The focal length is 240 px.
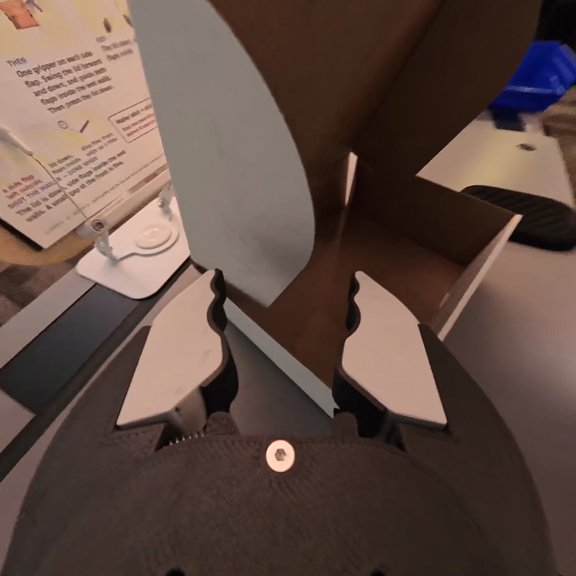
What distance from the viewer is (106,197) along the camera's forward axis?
0.856 ft

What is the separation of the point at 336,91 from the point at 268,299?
126mm

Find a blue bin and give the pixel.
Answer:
(536, 84)

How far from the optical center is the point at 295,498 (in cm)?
4.4

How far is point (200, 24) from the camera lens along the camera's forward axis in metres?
0.07

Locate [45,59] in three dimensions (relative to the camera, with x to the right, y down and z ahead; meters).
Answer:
(-0.219, -0.206, 0.218)

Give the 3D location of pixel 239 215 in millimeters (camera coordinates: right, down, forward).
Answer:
(-22, -33, 108)

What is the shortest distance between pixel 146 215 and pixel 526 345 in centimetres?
63.3

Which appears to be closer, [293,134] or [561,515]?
[293,134]

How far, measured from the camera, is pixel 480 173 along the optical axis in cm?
51.8

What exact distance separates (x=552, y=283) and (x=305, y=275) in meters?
0.36

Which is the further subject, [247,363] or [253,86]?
[247,363]

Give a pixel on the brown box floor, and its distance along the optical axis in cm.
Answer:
(402,252), 39.6 cm

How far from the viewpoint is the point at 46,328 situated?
0.34 m

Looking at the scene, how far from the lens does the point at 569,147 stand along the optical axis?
73.05 inches

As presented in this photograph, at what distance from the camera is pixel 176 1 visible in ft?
0.22

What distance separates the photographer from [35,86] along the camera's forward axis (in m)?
0.21

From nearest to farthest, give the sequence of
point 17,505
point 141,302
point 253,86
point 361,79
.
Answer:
1. point 253,86
2. point 361,79
3. point 17,505
4. point 141,302
